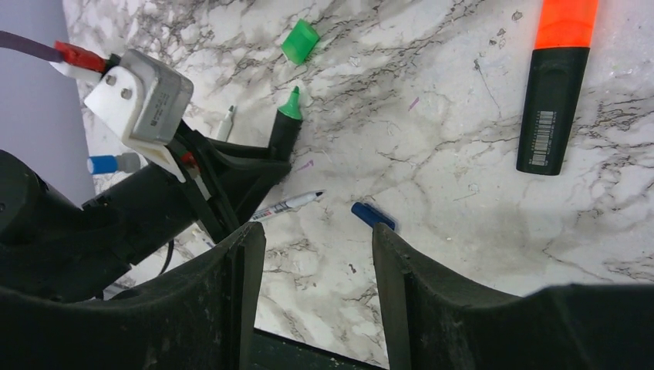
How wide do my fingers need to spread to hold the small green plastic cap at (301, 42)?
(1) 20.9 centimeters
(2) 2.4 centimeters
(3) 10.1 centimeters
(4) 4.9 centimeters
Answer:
(2) 2.4 centimeters
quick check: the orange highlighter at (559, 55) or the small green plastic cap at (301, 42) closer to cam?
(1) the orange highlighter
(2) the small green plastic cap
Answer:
(1) the orange highlighter
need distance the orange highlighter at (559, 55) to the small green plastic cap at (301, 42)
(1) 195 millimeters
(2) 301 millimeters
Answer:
(1) 195 millimeters
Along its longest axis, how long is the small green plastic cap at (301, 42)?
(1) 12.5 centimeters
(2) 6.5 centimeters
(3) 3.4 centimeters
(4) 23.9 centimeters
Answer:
(3) 3.4 centimeters
